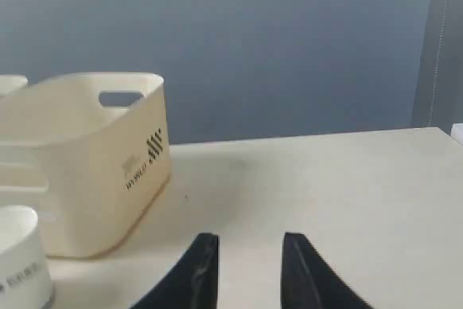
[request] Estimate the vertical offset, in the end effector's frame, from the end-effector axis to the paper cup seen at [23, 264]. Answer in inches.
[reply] For the arm to point straight at the paper cup seen at [23, 264], its up/down shift in the end effector's frame is 5.4 inches down.
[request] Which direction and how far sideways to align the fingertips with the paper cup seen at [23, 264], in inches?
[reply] Looks like 7.8 inches to the left.
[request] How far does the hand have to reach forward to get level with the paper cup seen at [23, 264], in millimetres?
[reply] The paper cup seen at [23, 264] is 190 millimetres ahead.
